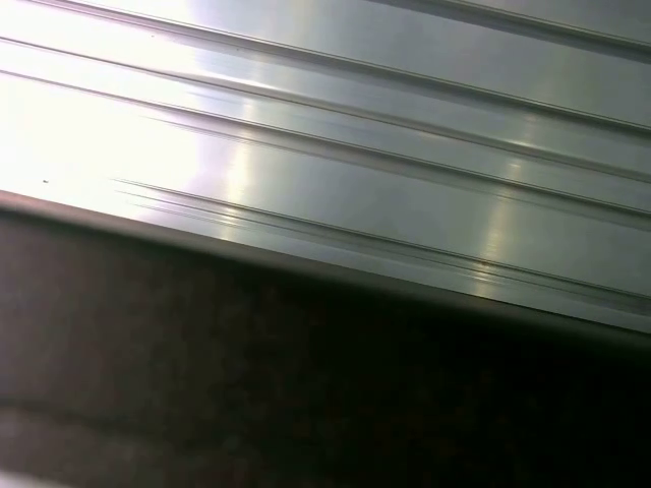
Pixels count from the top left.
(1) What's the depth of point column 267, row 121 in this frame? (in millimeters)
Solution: 189 mm
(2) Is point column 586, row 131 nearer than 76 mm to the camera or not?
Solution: nope
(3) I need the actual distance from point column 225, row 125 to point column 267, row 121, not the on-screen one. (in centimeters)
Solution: 2.0 cm
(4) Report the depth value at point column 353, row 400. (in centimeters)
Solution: 17.7 cm
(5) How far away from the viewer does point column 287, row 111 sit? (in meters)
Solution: 0.189 m
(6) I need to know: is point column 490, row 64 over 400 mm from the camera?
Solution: nope
